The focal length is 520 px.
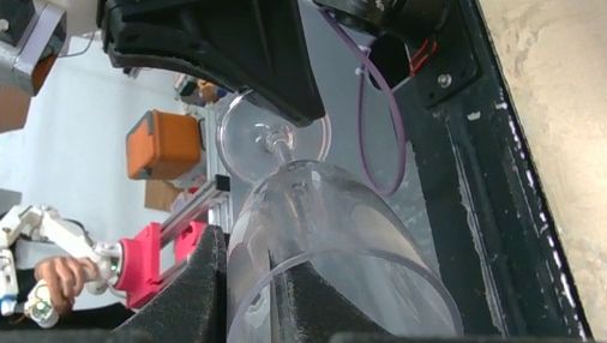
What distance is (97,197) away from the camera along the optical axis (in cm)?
263.3

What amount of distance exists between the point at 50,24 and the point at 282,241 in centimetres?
20.0

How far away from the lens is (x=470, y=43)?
0.524 metres

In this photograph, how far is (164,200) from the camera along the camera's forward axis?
108.01 inches

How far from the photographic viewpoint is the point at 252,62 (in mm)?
282

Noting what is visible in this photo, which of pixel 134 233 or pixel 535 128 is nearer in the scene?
pixel 535 128

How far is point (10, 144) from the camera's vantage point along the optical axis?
246.9cm

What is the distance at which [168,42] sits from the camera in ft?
0.869

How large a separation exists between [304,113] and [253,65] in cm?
3.9

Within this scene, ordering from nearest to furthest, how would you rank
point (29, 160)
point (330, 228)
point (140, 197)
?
point (330, 228)
point (29, 160)
point (140, 197)

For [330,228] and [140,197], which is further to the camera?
[140,197]

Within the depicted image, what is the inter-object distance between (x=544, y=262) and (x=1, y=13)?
41.3cm

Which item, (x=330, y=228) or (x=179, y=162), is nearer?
(x=330, y=228)

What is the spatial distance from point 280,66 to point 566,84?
0.278 metres

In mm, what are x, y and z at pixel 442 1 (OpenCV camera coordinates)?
(139, -173, 546)

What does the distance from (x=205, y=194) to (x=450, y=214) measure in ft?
1.675

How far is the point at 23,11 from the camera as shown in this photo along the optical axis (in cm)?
23.7

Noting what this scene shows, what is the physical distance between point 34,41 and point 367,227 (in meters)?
0.206

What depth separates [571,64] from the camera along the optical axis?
447 mm

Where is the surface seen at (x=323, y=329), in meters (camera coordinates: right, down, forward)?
(0.003, 0.023, 0.077)

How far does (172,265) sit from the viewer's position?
1000 mm

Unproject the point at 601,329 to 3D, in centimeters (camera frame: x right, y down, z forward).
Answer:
(21.3, 11.4, 38.9)

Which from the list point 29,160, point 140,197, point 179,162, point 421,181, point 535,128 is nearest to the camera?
point 535,128
